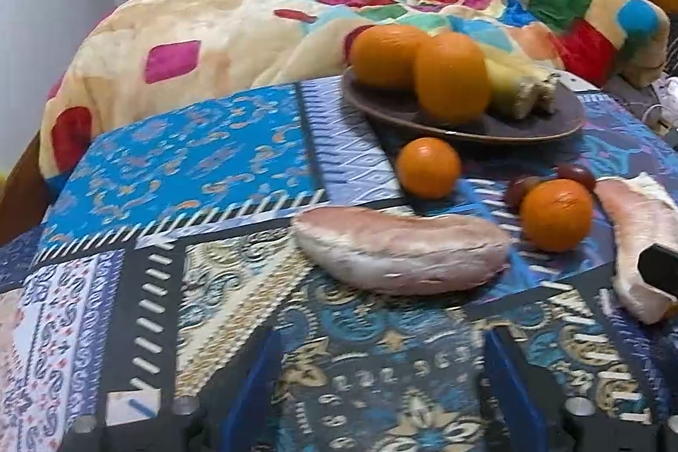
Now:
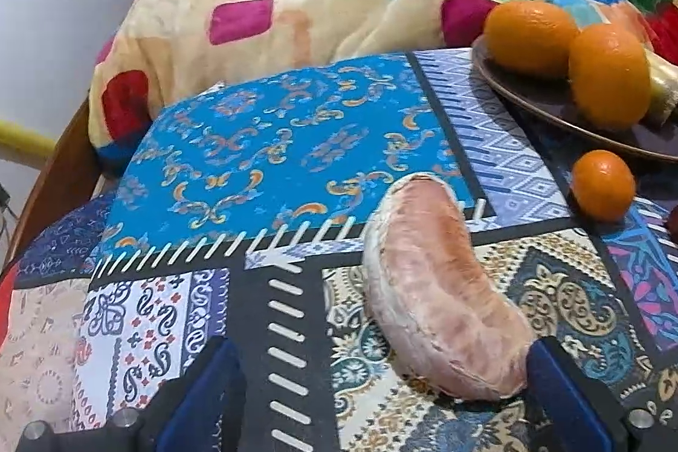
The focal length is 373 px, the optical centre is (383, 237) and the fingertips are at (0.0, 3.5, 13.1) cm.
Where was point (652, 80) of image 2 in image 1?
[491, 76]
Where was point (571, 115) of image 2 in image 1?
[423, 118]
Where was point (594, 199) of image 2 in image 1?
[414, 178]
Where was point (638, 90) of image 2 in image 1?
[470, 85]
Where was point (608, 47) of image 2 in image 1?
[440, 52]
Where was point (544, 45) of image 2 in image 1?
[394, 61]
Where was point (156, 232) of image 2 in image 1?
[79, 228]
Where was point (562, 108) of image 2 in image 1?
[416, 114]
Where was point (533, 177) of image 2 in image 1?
[372, 170]
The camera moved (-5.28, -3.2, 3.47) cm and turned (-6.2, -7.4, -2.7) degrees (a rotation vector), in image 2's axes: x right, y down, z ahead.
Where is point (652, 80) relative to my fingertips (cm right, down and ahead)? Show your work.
In image 1: (491, 76)
Lens distortion: too large to triangulate
Depth ≈ 18.1 cm
Right of the camera ≈ 17.6 cm
Down from the camera ≈ -10.3 cm
From the fingertips = (right, down, depth) − fingertips = (17.6, -10.3, 18.1) − (0.0, 3.5, 13.1) = (17.6, -13.8, 5.0) cm
Between the fingers? no
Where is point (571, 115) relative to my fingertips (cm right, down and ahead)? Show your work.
In image 1: (423, 118)
Lens distortion: too large to triangulate
Depth ≈ 20.1 cm
Right of the camera ≈ 11.7 cm
Down from the camera ≈ -7.5 cm
From the fingertips = (right, down, depth) − fingertips = (11.7, -7.5, 20.1) − (0.0, 3.5, 13.1) = (11.7, -11.0, 7.0) cm
Between the fingers? no
